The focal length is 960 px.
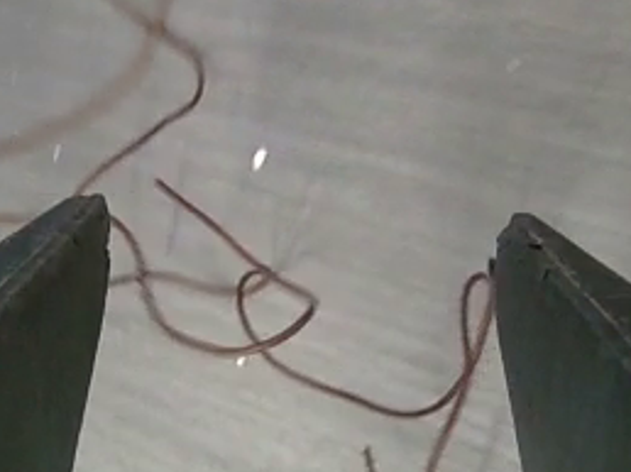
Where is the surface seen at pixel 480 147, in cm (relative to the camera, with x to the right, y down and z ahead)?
(4.3, -2.3, 24.9)

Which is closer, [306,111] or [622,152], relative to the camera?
[622,152]

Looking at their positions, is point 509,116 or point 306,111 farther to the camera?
point 306,111

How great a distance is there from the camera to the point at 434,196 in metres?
0.258

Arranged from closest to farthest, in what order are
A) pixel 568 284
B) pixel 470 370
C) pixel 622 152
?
pixel 568 284, pixel 622 152, pixel 470 370

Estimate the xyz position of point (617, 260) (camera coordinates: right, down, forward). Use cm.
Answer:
(7.4, 0.6, 23.7)

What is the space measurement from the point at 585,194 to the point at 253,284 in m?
0.103

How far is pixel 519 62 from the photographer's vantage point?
0.788ft

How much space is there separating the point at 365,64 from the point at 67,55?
0.358ft

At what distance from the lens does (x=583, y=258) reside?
0.400 ft

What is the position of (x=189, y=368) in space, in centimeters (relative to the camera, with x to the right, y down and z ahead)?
(-3.9, 4.0, 30.7)

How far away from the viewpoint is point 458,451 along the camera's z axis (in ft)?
0.876

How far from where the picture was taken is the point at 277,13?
27.1 cm

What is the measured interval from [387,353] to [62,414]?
15.3 cm

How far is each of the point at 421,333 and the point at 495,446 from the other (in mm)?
35

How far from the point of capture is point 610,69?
23.0 centimetres

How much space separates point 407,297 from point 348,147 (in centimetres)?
4.4

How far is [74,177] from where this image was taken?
0.317m

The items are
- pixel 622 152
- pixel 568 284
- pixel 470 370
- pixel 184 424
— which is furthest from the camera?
pixel 184 424

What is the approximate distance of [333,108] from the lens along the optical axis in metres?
0.268

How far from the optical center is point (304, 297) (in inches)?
11.11

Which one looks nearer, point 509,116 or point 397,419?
point 509,116

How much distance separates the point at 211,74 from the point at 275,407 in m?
0.101
